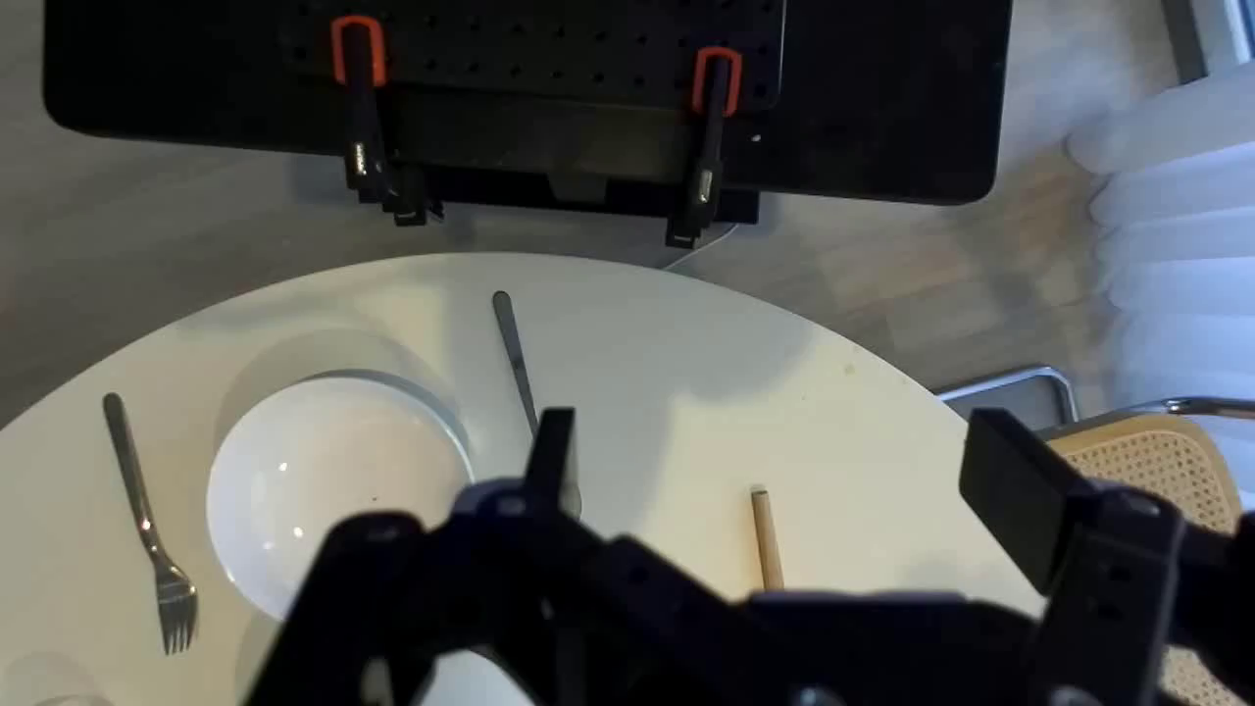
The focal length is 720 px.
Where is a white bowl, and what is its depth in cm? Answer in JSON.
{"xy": [341, 449], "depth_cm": 52.7}
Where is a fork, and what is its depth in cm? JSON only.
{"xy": [176, 591], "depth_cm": 53.5}
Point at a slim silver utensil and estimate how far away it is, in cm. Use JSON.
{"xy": [507, 331], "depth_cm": 53.8}
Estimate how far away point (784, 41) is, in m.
0.460
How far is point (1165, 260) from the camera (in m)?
1.262
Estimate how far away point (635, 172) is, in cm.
45.9
